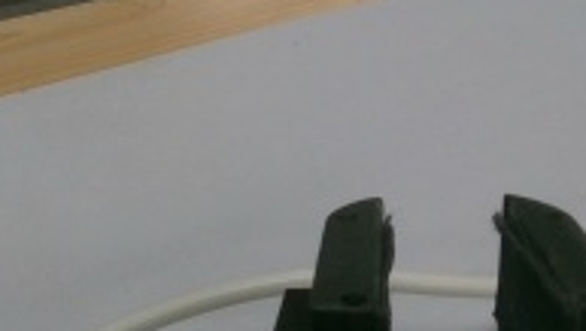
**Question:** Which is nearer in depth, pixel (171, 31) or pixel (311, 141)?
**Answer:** Pixel (311, 141) is in front.

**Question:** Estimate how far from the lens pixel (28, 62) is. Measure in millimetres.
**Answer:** 375 millimeters, roughly.

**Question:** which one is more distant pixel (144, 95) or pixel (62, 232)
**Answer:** Pixel (144, 95) is farther.

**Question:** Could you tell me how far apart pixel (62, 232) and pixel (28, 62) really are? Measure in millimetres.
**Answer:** About 147 millimeters, straight-line.

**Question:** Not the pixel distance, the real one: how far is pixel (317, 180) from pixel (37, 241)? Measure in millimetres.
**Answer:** It comes to 111 millimeters.

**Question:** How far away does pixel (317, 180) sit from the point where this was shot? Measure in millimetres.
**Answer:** Looks like 285 millimeters.

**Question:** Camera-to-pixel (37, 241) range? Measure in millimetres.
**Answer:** Pixel (37, 241) sits about 260 millimeters away.

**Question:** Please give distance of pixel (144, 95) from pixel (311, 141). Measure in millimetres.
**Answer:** 83 millimeters or so.

